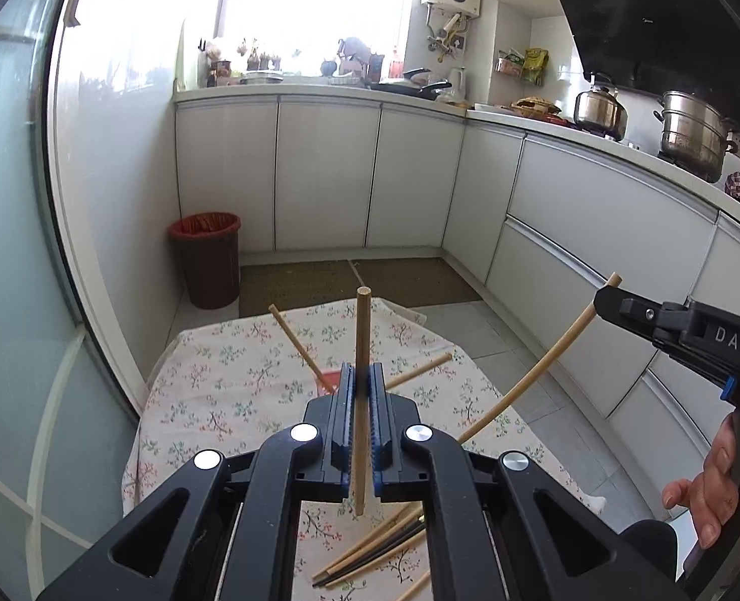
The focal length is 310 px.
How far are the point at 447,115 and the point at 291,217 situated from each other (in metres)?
0.80

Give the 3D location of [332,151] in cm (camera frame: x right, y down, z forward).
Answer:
(-14.5, -57.9, 109.8)

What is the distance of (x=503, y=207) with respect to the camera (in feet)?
3.45

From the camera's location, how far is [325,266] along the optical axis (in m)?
1.37

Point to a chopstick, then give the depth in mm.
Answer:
(363,371), 127 mm

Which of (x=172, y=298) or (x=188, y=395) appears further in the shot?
(x=172, y=298)

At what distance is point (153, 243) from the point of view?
30.28 inches

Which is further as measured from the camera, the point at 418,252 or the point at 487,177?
the point at 418,252

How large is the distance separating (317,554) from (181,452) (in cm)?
23.6

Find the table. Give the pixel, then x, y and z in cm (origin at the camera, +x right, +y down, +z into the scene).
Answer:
(203, 386), at (-28.0, 14.6, 45.6)

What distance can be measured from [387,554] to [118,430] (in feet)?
1.37

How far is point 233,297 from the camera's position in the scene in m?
1.08

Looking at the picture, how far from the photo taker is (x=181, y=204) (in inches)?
40.16

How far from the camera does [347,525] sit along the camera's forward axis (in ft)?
1.01

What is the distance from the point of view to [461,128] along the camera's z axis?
117.7 cm

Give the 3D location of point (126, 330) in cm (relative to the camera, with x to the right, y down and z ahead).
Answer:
(-57.9, 7.5, 57.1)

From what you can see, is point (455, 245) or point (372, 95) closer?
point (372, 95)

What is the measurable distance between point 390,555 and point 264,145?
1.22 m

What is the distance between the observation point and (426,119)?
3.673 feet
